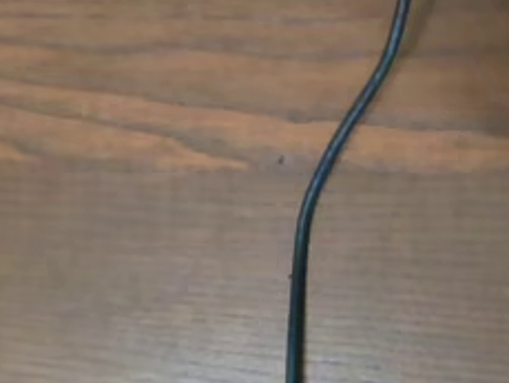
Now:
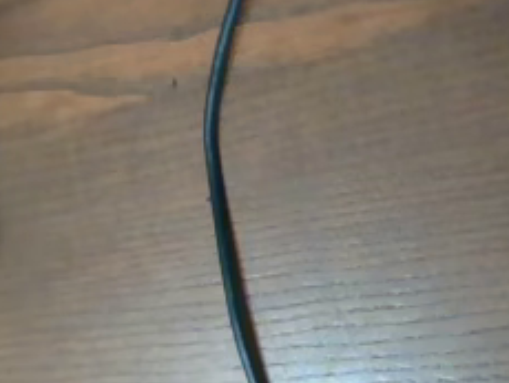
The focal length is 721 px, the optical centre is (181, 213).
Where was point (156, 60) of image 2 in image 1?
[268, 135]
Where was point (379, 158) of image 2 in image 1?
[462, 279]
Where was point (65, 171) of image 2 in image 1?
[153, 215]
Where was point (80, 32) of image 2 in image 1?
[201, 90]
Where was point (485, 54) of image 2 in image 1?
out of view
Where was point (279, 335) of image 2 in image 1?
out of view
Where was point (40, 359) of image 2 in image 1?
out of view
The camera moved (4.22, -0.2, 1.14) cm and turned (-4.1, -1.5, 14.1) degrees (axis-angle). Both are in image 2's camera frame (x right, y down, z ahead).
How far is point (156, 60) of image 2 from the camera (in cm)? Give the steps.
In image 1: (268, 135)
Lens distortion: small
With the camera's turn undone = (268, 135) rotated by (4.1, 1.5, -14.1) degrees = (260, 61)
Shift in x = 260 - 156 = 104 px
Pixels from centre = 260 - 181 = 79 px
Depth = (focal length * move right - pixels from centre * move ahead) / shift = (721 * 4.22 - 79 * 1.14) / 104 = (3042.62 - 90.06) / 104 = 2952.56 / 104 = 28.4 cm
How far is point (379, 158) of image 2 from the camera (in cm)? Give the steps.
In image 1: (462, 279)
Lens distortion: small
With the camera's turn undone = (462, 279) rotated by (4.1, 1.5, -14.1) degrees = (485, 155)
Shift in x = 485 - 379 = 106 px
Pixels from centre = 485 - 181 = 304 px
Depth = (focal length * move right - pixels from centre * move ahead) / shift = (721 * 4.22 - 304 * 1.14) / 106 = (3042.62 - 346.56) / 106 = 2696.06 / 106 = 25.4 cm
